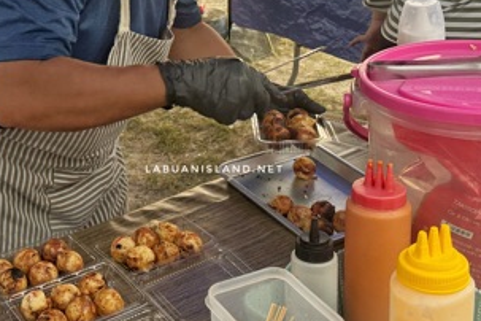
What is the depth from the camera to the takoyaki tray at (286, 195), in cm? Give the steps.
Opposite edges: (233, 160), (340, 240)
Actual span across the view: about 28.9 cm
Apparent span = sqrt((340 - 233)^2 + (240 - 160)^2) = 134 px
Focal length: about 830 px
Depth = focal length * actual span / apparent span = 830 * 28.9 / 134 = 179.0 cm
